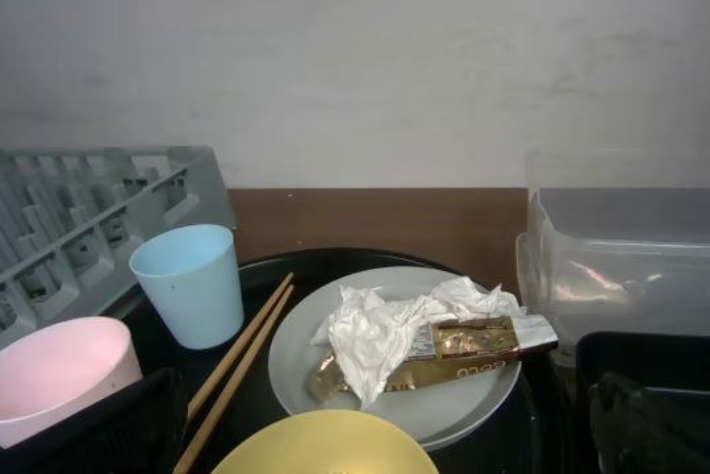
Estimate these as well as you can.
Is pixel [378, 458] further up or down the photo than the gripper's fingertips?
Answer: Pixel [378, 458] is further down in the photo.
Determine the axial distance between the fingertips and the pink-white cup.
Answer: Around 0.132 m to go.
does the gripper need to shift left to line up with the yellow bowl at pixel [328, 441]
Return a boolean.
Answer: True
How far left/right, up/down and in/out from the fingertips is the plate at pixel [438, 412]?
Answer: You'd move 0.033 m right, 0.153 m down and 0.137 m forward.
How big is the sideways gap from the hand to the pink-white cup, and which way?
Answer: Approximately 0.197 m left.
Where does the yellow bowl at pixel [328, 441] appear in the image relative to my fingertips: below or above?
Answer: In the image, the yellow bowl at pixel [328, 441] is below the fingertips.
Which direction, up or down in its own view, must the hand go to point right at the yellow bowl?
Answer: Down from the camera's view.
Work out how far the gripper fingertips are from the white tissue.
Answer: Around 0.217 m to the white tissue.
